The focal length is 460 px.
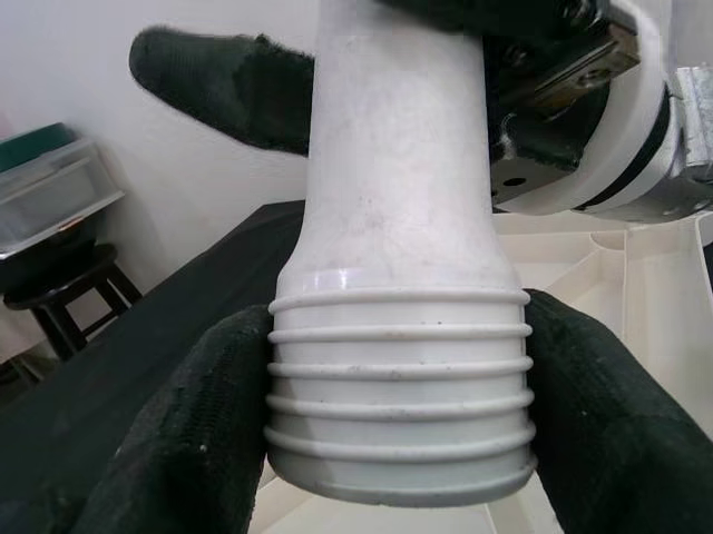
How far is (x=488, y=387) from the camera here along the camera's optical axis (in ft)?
0.23

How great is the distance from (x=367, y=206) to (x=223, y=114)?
0.205 feet

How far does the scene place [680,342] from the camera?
291mm

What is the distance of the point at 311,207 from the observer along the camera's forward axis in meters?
0.09

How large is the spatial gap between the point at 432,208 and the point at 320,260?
0.02m

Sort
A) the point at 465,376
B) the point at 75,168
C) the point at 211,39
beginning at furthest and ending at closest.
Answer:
the point at 75,168 → the point at 211,39 → the point at 465,376

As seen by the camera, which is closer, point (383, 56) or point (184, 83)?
point (383, 56)

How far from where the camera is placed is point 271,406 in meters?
0.08

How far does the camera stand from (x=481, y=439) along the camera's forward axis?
6.7 cm

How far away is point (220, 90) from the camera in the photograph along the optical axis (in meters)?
0.12

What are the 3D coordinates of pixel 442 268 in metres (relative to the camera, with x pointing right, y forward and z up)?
(0.013, 0.073, 0.000)

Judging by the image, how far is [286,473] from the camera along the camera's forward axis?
2.95 inches

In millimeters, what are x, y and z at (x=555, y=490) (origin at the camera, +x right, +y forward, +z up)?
(31, 72, -36)

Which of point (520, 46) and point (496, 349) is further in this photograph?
point (520, 46)

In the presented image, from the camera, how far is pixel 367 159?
0.08 metres

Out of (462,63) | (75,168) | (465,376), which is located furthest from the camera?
(75,168)

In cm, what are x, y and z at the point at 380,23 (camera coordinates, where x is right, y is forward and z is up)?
(0.4, 8.7, 4.7)

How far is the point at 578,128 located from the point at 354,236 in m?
0.09

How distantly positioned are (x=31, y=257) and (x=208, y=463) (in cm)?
103.0

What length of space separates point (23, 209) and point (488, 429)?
1060mm

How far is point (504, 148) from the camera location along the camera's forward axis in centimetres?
10.5

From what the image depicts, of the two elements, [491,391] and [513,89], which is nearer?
[491,391]
